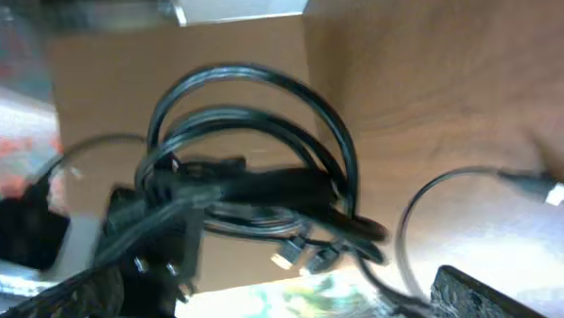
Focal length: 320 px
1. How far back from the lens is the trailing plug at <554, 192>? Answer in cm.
I'd say 27.6 cm.
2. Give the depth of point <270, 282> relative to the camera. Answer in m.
0.977 m, roughly.
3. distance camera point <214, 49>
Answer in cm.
Roughly 95.9 cm.
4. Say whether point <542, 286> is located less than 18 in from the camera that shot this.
Yes
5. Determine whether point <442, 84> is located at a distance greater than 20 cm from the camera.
Yes
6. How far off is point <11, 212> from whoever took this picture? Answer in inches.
Depth: 7.2 in.
